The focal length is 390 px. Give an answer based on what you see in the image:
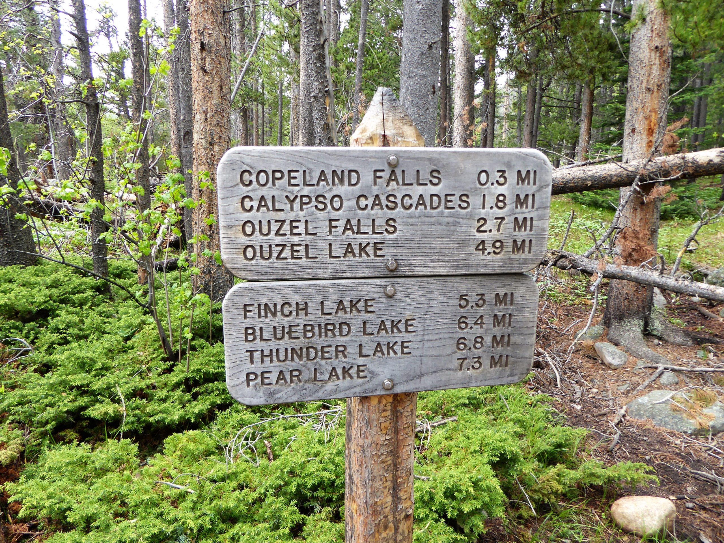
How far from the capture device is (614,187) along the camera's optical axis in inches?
161

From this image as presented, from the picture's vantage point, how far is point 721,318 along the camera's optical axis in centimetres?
508

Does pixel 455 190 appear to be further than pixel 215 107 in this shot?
No

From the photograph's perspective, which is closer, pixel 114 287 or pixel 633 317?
pixel 633 317

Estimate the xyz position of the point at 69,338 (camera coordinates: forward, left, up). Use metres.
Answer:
(3.99, 3.00, -0.69)

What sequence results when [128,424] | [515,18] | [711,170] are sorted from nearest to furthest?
[128,424], [711,170], [515,18]

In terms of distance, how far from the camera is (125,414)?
299 centimetres

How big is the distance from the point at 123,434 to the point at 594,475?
3407 mm

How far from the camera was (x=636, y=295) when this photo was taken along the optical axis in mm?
4598

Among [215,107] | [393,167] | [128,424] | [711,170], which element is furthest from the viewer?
[215,107]

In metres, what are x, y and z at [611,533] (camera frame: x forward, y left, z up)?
(2.30, -1.48, -1.55)

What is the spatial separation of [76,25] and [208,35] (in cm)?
252

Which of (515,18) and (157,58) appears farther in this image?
(515,18)

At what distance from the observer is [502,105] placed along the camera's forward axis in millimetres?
28438

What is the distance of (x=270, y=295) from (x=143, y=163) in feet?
23.0

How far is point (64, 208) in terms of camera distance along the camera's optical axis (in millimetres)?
4336

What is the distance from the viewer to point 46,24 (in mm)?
8117

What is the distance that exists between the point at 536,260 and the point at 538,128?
19.3 m

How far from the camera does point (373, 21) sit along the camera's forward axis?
1566cm

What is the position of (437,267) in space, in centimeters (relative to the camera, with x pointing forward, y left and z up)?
(133, -26, 1)

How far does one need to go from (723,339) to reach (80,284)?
8.04m

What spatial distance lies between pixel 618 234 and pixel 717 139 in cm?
1215

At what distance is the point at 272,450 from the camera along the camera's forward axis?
273 cm
